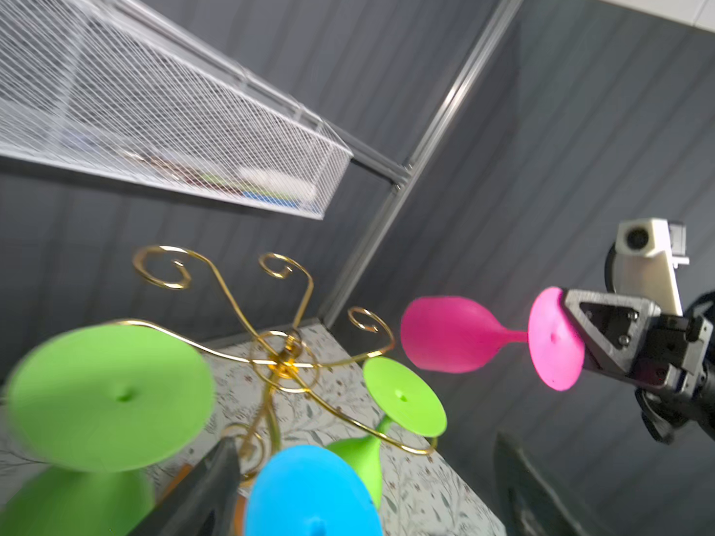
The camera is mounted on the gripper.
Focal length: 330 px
[INFO] estimated depth of the spot at <466, 143> (m): 0.79
[INFO] the spot at <373, 129> camera range (m): 0.68
[INFO] the spot at <520, 361> distance to camera (m): 0.73
[INFO] the spot at <354, 181> z distance from camera (m): 0.74
[INFO] the spot at <182, 439> distance to camera (m): 0.15
[INFO] the spot at <48, 242> camera range (m): 0.40
[INFO] Euclidean distance the spot at <373, 129> to the spot at <48, 242> (m): 0.54
[INFO] the spot at <335, 304> distance from lens (m): 0.99
